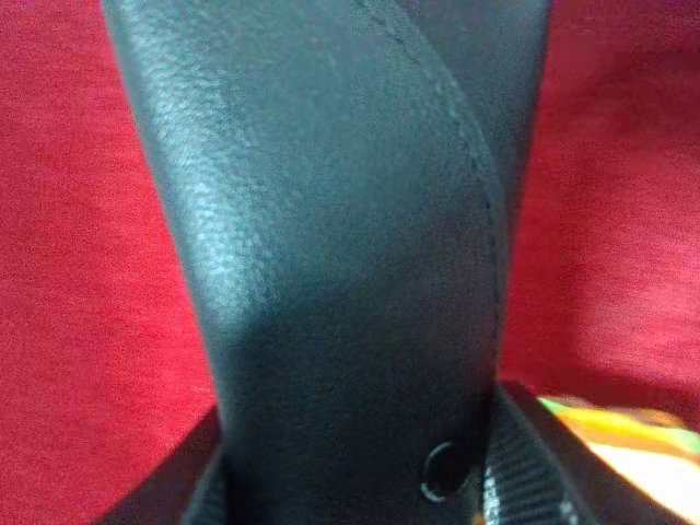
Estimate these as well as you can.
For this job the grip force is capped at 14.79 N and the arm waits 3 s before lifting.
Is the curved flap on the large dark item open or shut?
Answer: Shut
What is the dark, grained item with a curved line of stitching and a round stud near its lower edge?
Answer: A leather-look case or pouch
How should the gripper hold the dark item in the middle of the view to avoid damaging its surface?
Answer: Grip it gently so its smooth surface isn't creased or scratched.
What depth would a depth sensor at the camera report for the close case @ 329,275? Use mm. Format: JSON
Answer: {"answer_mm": 90}
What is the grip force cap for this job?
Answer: 14.79 N
the depth at the point at 466,139? Use mm. Format: JSON
Answer: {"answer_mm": 91}
